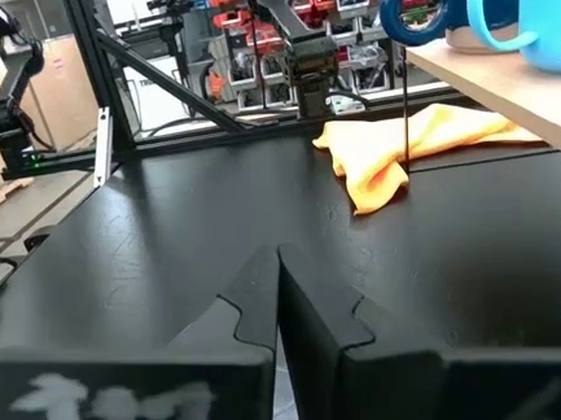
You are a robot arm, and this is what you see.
**Down or up — which way should the gripper shift in the frame to approach the dark blue mug at x=448, y=23?**
up

**Centring the handle at x=509, y=43 horizontally in the frame: does it need to travel right or left?**
left

**Is the dark blue mug at x=448, y=23 placed to the right of the hand? Answer yes or no.**
yes

